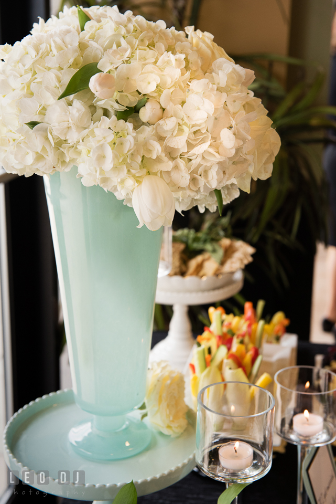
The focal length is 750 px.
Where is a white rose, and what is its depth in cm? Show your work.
Position in the image: (166, 399)
Edge pixels: (160, 362), (172, 437)
Apparent size = √((172 - 160)² + (437 - 362)²) = 76 px
Physical size ≈ 10.1 cm
Depth = focal length × physical size / apparent size = 750 × 10.1 / 76 = 99.7 cm
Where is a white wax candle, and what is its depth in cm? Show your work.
Position in the image: (236, 455)
Edge pixels: (218, 455), (252, 456)
Apparent size = √((252 - 218)² + (456 - 455)²) = 34 px
Physical size ≈ 4.1 cm
Depth = focal length × physical size / apparent size = 750 × 4.1 / 34 = 90.4 cm
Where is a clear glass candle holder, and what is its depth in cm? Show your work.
Position in the image: (235, 432)
Edge pixels: (235, 381), (235, 482)
Apparent size = 482 - 381 = 101 px
Physical size ≈ 12.2 cm
Depth = focal length × physical size / apparent size = 750 × 12.2 / 101 = 90.6 cm
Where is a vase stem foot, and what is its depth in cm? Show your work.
Position in the image: (109, 438)
Edge pixels: (69, 440), (151, 435)
Apparent size = √((151 - 69)² + (440 - 435)²) = 82 px
Physical size ≈ 10.7 cm
Depth = focal length × physical size / apparent size = 750 × 10.7 / 82 = 97.9 cm
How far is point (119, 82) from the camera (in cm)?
78.2
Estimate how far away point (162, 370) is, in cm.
103.4
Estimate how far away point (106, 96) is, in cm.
77.4
